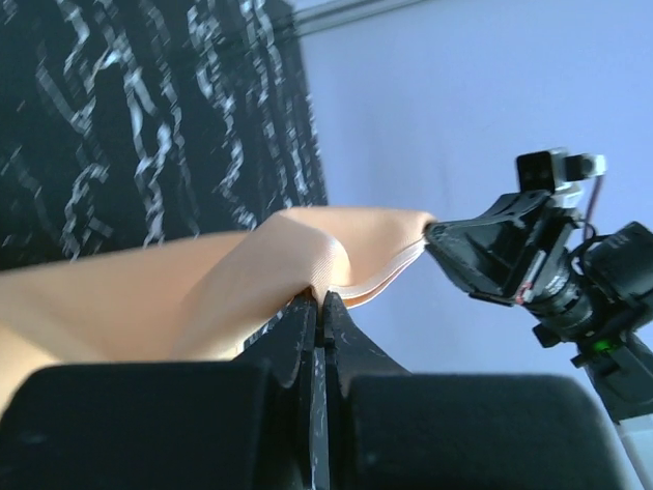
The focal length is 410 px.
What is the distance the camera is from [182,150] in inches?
13.41

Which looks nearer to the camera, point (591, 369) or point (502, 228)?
point (502, 228)

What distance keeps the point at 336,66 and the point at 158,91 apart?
1.293 feet

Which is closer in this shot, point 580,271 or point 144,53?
point 144,53

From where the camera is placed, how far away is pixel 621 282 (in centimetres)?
34.2

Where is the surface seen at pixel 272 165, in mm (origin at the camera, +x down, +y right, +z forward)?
(-97, -66, 491)

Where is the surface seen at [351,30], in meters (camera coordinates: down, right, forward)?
(-0.332, 0.039, 0.624)

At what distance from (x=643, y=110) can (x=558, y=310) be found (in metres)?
0.38

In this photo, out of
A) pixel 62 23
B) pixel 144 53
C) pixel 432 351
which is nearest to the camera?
pixel 62 23

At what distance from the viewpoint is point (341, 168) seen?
0.68 m

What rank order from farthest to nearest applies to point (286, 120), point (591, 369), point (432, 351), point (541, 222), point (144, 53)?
point (432, 351), point (286, 120), point (591, 369), point (541, 222), point (144, 53)

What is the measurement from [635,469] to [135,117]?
0.52 m

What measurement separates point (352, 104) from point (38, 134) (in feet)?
1.64

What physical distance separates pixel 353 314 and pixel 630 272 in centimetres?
46.8

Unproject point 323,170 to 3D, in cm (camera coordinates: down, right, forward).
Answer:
(-12.6, -0.4, 68.4)

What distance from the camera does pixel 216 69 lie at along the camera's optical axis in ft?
1.30

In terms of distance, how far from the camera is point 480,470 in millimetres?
29

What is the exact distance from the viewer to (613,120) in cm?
55.0

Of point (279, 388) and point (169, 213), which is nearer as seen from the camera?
point (279, 388)

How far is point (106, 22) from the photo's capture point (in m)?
0.28

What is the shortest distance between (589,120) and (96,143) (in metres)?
0.61

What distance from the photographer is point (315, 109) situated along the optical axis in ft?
2.13

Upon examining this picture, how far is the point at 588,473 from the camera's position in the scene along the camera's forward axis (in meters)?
0.03
